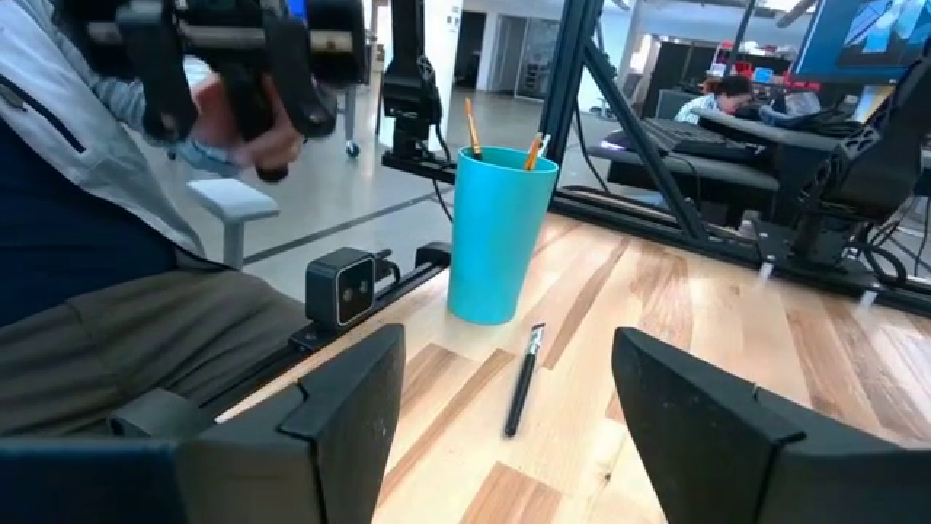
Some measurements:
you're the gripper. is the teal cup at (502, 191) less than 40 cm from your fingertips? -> yep
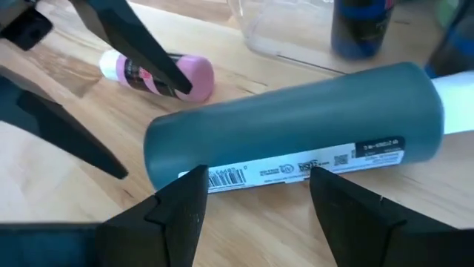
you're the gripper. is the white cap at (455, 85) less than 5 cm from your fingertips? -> nope
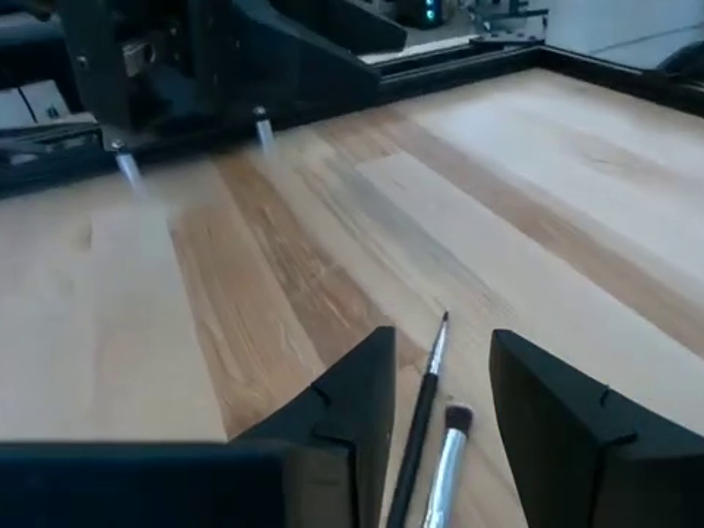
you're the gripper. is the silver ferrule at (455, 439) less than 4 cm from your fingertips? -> nope
